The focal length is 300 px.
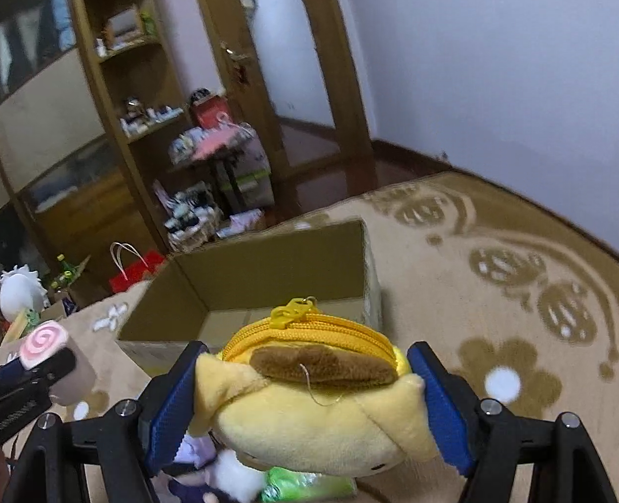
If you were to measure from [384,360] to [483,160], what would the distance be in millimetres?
1536

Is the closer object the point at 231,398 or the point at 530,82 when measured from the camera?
the point at 231,398

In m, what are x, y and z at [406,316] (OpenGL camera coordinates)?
(0.107, -0.071, -0.321)

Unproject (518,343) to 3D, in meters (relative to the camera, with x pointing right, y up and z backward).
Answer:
(0.213, -0.091, -0.246)

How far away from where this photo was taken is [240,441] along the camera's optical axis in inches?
3.36

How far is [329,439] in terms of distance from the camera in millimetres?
84

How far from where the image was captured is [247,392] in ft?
0.30

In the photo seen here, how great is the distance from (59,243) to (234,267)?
158.7cm

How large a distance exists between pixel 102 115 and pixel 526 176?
1.90 metres

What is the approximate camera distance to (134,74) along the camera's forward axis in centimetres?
120.1

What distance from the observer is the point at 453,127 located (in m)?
1.39

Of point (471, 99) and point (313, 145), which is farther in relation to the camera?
point (313, 145)

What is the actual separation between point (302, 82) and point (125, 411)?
7.188ft

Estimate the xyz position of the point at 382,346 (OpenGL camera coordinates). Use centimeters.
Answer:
(2.6, -3.3, -10.2)

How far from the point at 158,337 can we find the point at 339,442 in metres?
0.29

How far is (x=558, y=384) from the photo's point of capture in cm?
19.3

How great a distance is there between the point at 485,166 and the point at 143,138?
172.6 cm

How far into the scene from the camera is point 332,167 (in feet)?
7.23

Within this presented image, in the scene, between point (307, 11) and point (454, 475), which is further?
point (307, 11)

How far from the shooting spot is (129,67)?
1.17 meters

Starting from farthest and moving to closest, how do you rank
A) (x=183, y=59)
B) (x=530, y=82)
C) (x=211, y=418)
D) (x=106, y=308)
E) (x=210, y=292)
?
1. (x=183, y=59)
2. (x=530, y=82)
3. (x=106, y=308)
4. (x=210, y=292)
5. (x=211, y=418)

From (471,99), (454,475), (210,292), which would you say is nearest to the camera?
(454,475)

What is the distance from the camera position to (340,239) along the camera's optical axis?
31.0cm
